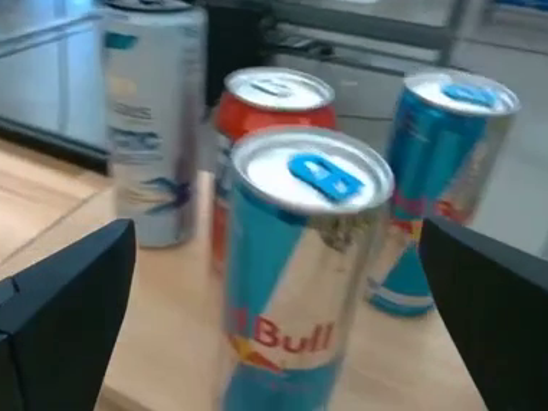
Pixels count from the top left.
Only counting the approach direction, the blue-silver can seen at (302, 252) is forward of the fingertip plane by 3.0 centimeters.
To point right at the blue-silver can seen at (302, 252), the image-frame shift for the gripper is down.
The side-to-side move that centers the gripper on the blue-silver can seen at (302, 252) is 0.9 centimeters right.
